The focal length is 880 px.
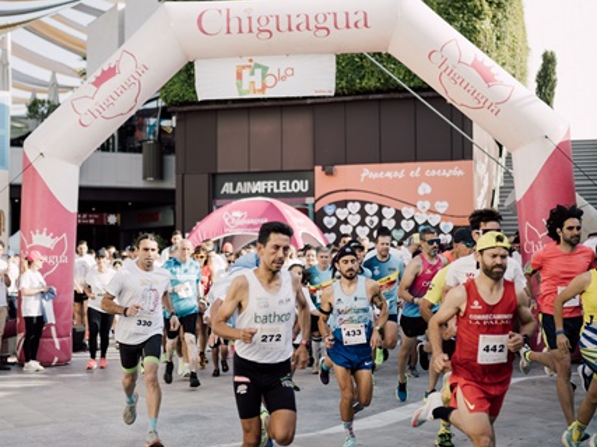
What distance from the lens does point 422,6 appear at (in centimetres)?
1307

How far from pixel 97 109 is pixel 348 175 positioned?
10.7m

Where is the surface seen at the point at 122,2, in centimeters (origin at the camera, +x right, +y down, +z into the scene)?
(-638, -802, 3199)

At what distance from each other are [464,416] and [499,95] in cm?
796

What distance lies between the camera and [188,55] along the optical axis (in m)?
13.9

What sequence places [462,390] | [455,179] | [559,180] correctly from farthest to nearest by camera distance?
1. [455,179]
2. [559,180]
3. [462,390]

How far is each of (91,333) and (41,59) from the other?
86.4 ft

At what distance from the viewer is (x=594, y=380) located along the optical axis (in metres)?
6.87

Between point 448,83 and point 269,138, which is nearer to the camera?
point 448,83

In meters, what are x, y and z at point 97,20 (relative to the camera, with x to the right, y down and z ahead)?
(-7.50, -7.57, 32.86)

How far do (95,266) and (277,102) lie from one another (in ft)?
31.6

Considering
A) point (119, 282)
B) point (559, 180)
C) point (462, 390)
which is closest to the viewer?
point (462, 390)

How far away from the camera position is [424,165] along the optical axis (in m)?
22.7

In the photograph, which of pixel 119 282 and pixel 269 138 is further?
pixel 269 138

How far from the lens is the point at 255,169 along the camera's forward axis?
2394cm

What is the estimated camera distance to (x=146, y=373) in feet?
26.2

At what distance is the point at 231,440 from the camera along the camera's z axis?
26.3 feet

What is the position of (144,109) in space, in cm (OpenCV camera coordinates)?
(-508, -376, 2908)

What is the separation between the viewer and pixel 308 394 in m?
10.9

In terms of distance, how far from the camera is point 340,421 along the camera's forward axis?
894 centimetres

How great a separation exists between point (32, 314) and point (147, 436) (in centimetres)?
611

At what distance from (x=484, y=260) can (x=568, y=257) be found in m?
3.07

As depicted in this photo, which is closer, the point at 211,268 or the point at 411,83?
the point at 211,268
